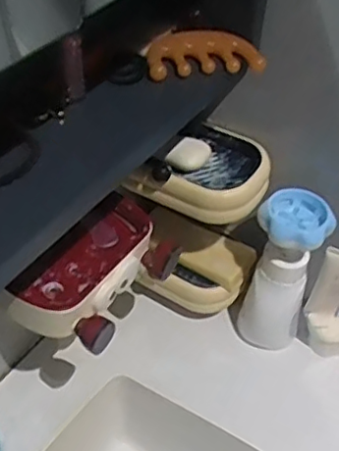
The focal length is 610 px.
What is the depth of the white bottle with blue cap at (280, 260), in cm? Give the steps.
Opposite edges: (308, 190), (250, 345)
Actual size ≈ 17.6 cm
Apparent size = √((308 − 250)² + (345 − 190)²) = 165 px
Depth = focal length × actual size / apparent size = 610 × 17.6 / 165 = 65.1 cm
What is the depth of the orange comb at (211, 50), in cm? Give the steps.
Opposite edges: (146, 60), (258, 50)
Actual size ≈ 9.4 cm
Apparent size = √((258 − 146)² + (60 − 50)²) = 112 px
Depth = focal length × actual size / apparent size = 610 × 9.4 / 112 = 51.2 cm
